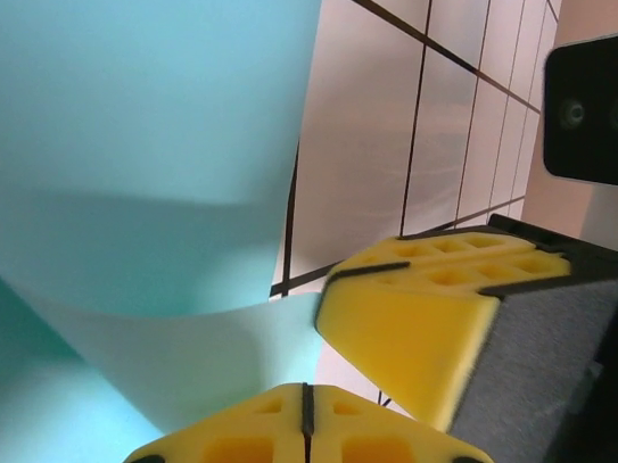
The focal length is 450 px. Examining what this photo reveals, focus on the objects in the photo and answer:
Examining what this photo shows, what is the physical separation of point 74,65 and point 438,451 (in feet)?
0.30

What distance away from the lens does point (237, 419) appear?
0.07 metres

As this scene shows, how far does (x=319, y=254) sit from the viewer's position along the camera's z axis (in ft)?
0.56

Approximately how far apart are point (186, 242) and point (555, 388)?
0.10 meters

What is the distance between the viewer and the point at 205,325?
122mm

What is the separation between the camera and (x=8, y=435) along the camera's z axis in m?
0.09

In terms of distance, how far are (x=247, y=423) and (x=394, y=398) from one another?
45 mm

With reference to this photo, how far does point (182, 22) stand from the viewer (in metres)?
0.10

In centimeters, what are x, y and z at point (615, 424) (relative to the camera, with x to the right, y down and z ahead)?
(8.0, 5.1, 11.7)

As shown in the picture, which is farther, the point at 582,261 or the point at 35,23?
the point at 582,261

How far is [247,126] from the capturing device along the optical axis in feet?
0.41

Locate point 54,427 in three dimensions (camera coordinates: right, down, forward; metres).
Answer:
(-0.054, 0.041, 0.092)

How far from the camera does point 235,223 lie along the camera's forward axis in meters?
0.13

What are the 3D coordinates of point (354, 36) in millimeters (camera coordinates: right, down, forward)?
(16, -70, 163)

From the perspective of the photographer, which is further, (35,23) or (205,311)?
(205,311)

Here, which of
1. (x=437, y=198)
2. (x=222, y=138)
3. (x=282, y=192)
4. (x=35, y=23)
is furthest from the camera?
(x=437, y=198)

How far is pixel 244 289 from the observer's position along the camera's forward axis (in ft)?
0.45

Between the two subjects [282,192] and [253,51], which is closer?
[253,51]

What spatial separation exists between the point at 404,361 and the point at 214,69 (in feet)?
0.27

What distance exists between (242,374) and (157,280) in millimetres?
45

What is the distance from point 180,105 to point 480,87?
0.26 m

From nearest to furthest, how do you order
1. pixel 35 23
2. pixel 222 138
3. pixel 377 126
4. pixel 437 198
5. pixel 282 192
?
pixel 35 23
pixel 222 138
pixel 282 192
pixel 377 126
pixel 437 198

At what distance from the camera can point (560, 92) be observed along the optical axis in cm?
14.2
